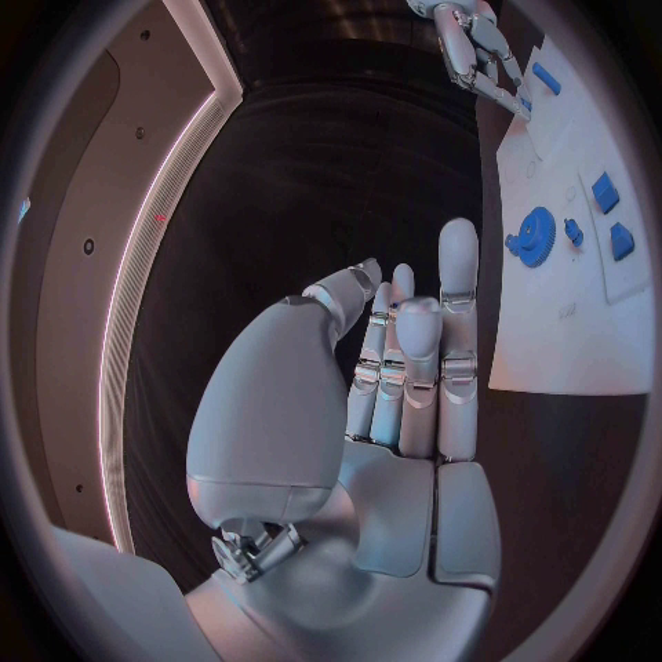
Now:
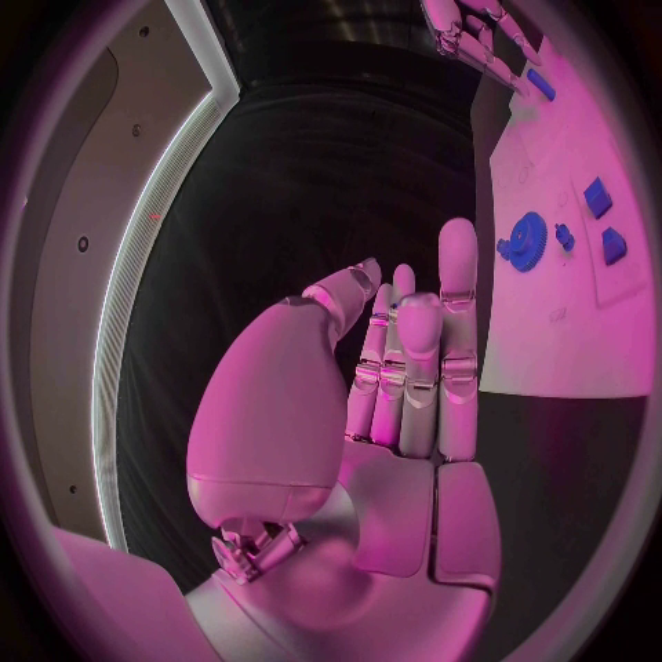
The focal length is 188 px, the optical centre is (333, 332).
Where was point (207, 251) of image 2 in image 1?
[212, 251]
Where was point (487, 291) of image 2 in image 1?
[496, 287]
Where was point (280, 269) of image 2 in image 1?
[285, 268]
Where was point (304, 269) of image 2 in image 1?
[308, 268]
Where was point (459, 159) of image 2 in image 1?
[464, 157]
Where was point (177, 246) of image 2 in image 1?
[181, 246]
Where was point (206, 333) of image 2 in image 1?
[210, 332]
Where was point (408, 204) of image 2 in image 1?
[413, 202]
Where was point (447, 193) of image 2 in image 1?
[452, 191]
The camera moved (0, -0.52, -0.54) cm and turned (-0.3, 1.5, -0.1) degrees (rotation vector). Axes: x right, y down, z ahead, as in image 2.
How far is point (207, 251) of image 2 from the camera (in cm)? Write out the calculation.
Same point in image 1: (212, 251)
Lens distortion: too large to triangulate
Depth by eye ≈ 72.6 cm
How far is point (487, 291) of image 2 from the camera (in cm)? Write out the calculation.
Same point in image 1: (496, 287)
Lens distortion: too large to triangulate
Depth by eye ≈ 23.1 cm
